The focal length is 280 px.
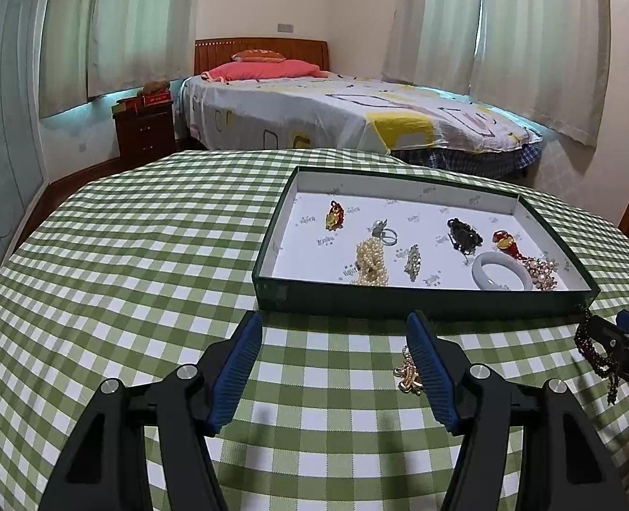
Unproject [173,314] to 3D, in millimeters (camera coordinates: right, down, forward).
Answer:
(-112, 47, 201)

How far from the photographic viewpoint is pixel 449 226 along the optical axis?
0.313 meters

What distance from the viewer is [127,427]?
0.171ft

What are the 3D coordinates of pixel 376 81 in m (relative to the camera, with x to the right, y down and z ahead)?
(0.461, -1.356, 1.873)

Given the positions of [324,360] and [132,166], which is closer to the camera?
[324,360]

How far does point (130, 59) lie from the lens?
1.431 m

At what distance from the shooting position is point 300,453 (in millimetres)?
128

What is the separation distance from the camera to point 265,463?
0.399 ft

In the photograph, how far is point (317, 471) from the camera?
119mm

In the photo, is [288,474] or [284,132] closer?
[288,474]

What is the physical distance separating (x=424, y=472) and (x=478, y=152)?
99.7 cm

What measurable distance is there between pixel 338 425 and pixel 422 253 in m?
0.190

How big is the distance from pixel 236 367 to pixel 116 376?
14.3 centimetres

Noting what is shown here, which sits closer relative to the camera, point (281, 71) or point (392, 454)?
point (392, 454)

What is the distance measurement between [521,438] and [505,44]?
194.6cm

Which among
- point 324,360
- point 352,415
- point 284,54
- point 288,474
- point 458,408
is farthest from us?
point 284,54

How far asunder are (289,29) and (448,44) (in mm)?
1582

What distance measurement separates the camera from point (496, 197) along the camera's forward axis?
1.124ft

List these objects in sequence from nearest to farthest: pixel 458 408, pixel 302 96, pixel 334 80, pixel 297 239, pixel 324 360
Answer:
pixel 458 408
pixel 324 360
pixel 297 239
pixel 302 96
pixel 334 80

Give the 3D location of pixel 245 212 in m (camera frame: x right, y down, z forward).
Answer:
(-0.082, -0.050, 0.325)

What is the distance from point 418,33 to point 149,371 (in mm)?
2314

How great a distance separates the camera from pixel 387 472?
11.7cm

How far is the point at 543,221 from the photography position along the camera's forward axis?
28.0cm
